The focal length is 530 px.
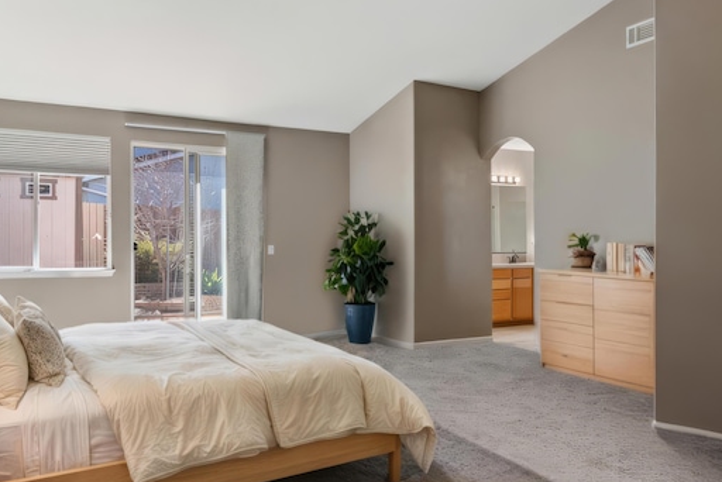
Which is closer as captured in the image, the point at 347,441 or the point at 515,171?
the point at 347,441

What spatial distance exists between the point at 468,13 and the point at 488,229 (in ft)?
8.21

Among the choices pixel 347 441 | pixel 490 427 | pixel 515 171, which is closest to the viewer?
pixel 347 441

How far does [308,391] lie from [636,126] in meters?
3.82

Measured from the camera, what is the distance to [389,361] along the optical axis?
16.7 feet

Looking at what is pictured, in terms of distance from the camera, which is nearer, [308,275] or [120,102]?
[120,102]

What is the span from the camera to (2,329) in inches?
85.6

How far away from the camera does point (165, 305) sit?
5.70 metres

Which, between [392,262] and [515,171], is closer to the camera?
[392,262]

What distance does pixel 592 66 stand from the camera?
499 centimetres

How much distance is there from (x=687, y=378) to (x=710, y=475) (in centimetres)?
70

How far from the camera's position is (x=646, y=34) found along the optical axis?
452cm

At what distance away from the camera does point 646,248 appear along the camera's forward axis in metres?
4.37

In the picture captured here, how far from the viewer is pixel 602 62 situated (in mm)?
4909

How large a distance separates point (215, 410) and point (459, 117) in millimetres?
4684

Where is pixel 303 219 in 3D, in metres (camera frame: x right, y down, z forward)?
(-0.69, -0.26, 6.30)

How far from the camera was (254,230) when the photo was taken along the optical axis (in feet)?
19.6

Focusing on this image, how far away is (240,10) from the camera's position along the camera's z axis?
3999 mm

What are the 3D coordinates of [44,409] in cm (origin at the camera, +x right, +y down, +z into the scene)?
(-121, 64, 196)

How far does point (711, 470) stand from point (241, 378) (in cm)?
242

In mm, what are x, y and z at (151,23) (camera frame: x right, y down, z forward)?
(-1623, -1688, 3963)

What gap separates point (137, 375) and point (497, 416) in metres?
2.38

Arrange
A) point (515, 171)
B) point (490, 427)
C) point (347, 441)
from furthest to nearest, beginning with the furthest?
point (515, 171) > point (490, 427) > point (347, 441)
